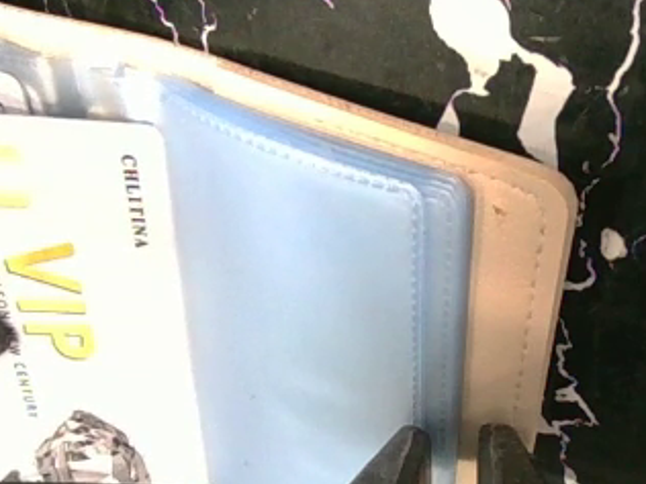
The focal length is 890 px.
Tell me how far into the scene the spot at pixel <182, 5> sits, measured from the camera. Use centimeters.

~14 cm

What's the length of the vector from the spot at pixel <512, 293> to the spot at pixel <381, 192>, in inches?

~1 in

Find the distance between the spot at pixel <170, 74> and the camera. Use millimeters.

~145 mm

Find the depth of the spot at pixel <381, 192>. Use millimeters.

~127 mm

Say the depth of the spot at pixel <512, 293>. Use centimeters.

~12 cm

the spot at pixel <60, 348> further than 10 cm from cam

yes

